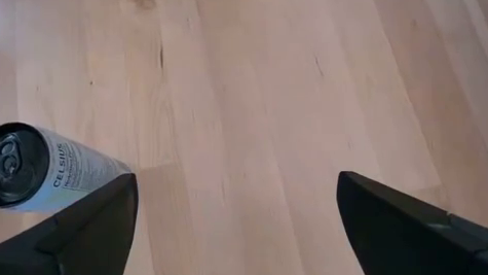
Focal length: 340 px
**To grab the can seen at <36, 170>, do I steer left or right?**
Left.

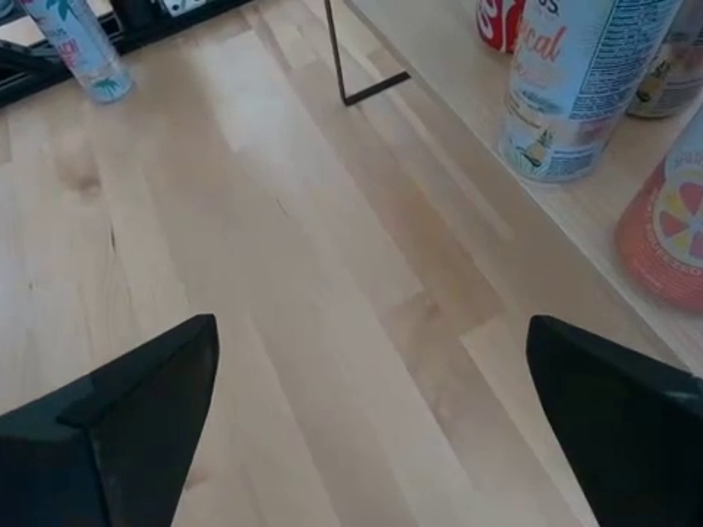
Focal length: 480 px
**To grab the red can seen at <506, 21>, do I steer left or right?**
Right.

